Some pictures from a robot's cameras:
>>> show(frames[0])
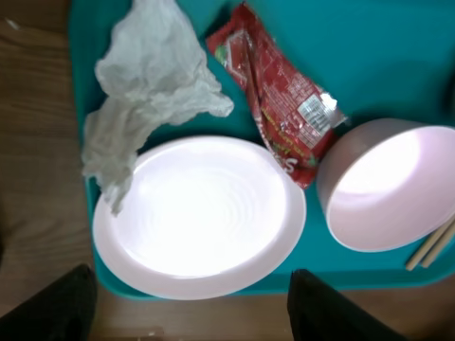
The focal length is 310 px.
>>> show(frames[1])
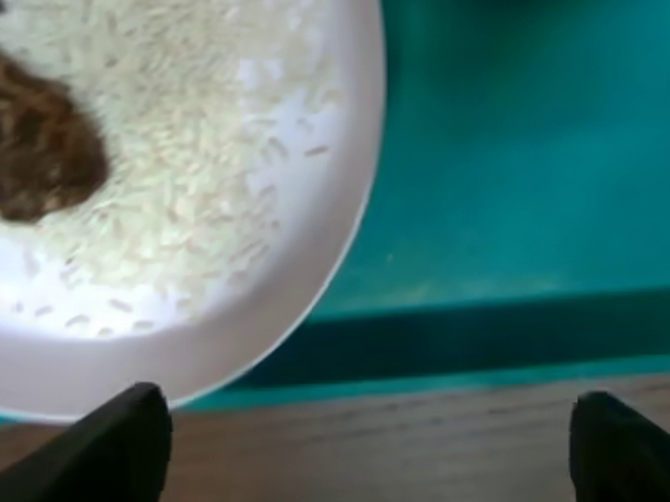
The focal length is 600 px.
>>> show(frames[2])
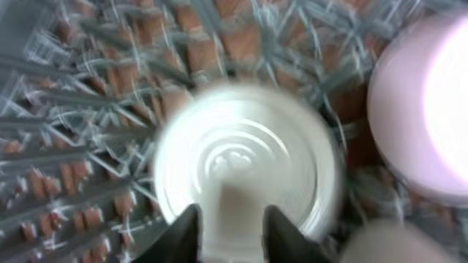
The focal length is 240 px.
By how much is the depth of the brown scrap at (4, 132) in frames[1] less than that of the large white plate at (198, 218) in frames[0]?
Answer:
6.7 inches
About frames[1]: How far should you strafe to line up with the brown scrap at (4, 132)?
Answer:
left by 3.0 inches
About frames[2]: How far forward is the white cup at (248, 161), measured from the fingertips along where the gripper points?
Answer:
approximately 1.2 inches
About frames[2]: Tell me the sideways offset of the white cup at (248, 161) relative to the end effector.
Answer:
right by 0.3 inches
